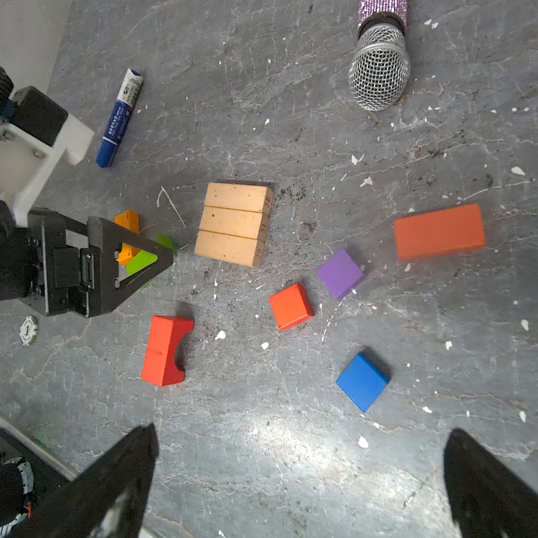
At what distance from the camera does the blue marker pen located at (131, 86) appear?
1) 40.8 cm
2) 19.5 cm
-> 1) 40.8 cm
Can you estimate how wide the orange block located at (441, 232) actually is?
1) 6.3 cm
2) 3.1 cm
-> 2) 3.1 cm
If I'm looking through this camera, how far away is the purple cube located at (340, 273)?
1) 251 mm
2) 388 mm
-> 1) 251 mm
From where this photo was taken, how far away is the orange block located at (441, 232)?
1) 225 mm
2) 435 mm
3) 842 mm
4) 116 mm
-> 1) 225 mm
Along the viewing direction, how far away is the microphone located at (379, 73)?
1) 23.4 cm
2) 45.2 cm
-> 1) 23.4 cm
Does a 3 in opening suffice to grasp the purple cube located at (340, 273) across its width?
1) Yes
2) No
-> 1) Yes
